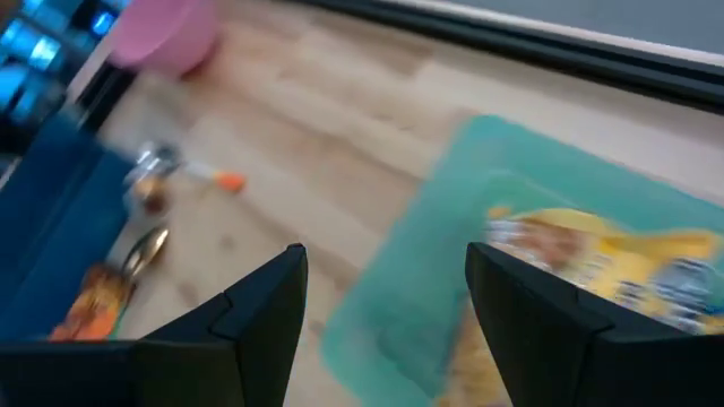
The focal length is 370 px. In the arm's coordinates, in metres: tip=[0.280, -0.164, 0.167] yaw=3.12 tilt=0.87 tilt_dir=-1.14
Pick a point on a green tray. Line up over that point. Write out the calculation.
Green tray: pixel (454, 215)
Spot straight below the gripper: (472, 306)
Offset right in the image ≈ -0.020 m
Offset up in the image ≈ 0.077 m
Image right, in the arm's axes = (cos(yaw), sin(yaw)) = (cos(3.12), sin(3.12)) = (-1.000, 0.022)
Image up, in the arm's axes = (-sin(yaw), cos(yaw)) = (-0.022, -1.000)
Move = offset right × image right + offset up × image up = -0.020 × (-1.000, 0.022) + 0.077 × (-0.022, -1.000) = (0.018, -0.077) m
New position = tip + move = (0.280, -0.164) + (0.018, -0.077) = (0.298, -0.241) m
Length of the move = √(0.018² + (-0.077)²) = 0.079 m
Lined up already (within 0.02 m)? 0.079 ≥ 0.02, so no
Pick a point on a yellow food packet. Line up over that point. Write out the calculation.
Yellow food packet: pixel (598, 254)
Spot straight below the gripper: (472, 306)
Offset right in the image ≈ 0.064 m
Offset up in the image ≈ 0.023 m
Image right, in the arm's axes = (cos(yaw), sin(yaw)) = (cos(3.12), sin(3.12)) = (-1.000, 0.022)
Image up, in the arm's axes = (-sin(yaw), cos(yaw)) = (-0.022, -1.000)
Move = offset right × image right + offset up × image up = 0.064 × (-1.000, 0.022) + 0.023 × (-0.022, -1.000) = (-0.065, -0.022) m
New position = tip + move = (0.280, -0.164) + (-0.065, -0.022) = (0.215, -0.186) m
Length of the move = √((-0.065)² + (-0.022)²) = 0.069 m
Lined up already (within 0.02 m)? 0.069 ≥ 0.02, so no
